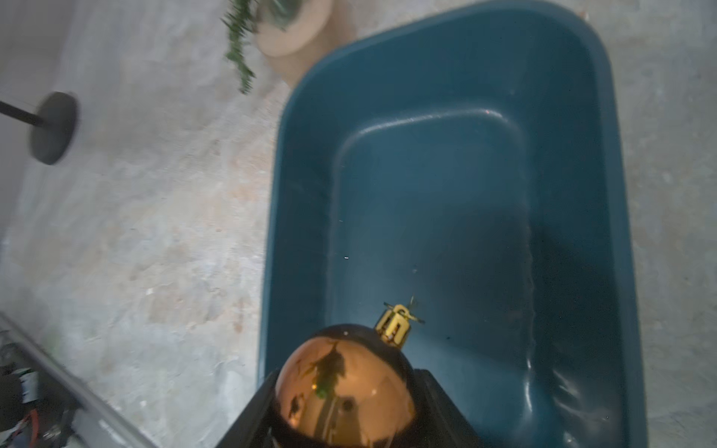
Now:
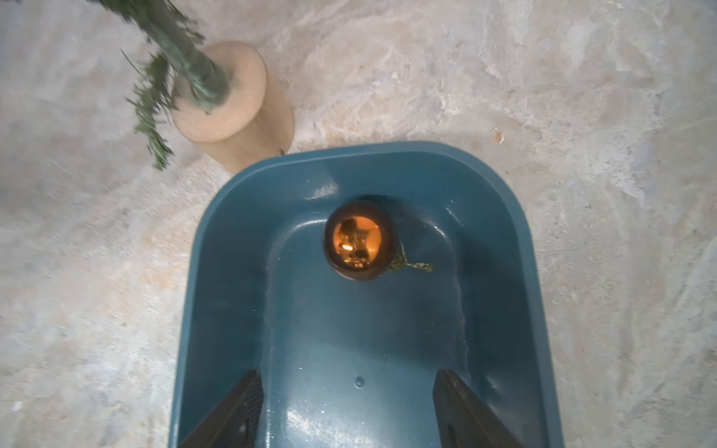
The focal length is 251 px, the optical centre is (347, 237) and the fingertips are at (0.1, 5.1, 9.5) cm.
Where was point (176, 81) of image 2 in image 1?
[259, 6]
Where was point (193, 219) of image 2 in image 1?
[269, 141]
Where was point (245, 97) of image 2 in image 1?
[315, 9]
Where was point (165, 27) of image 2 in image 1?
out of view
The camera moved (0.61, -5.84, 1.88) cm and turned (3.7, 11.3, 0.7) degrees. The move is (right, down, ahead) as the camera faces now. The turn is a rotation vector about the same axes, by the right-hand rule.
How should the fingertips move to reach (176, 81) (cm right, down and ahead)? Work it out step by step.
Same point in image 1: (259, 6)
Lens distortion: small, but non-square pixels can throw off triangulation
Estimated depth ≈ 18.0 cm
Right of the camera ≈ -12.2 cm
Down from the camera ≈ -10.5 cm
From the fingertips = (right, down, depth) − fingertips = (-12.2, -10.5, 18.0) − (0.1, 5.1, 9.5) = (-12.3, -15.6, 8.5) cm
Between the fingers? no
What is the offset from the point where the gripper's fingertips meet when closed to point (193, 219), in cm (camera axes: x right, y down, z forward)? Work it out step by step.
Same point in image 1: (269, 141)
Lens distortion: small, but non-square pixels can throw off triangulation
Estimated depth ≈ 22.3 cm
Right of the camera = (x − centre x) × depth ÷ focal length = (193 − 347) × 22.3 ÷ 251 = -13.7 cm
Down from the camera = (y − centre y) × depth ÷ focal length = (219 − 237) × 22.3 ÷ 251 = -1.6 cm
From the fingertips = (right, down, depth) − fingertips = (-13.7, -1.6, 22.3) − (0.1, 5.1, 9.5) = (-13.8, -6.7, 12.8) cm
Between the fingers? no
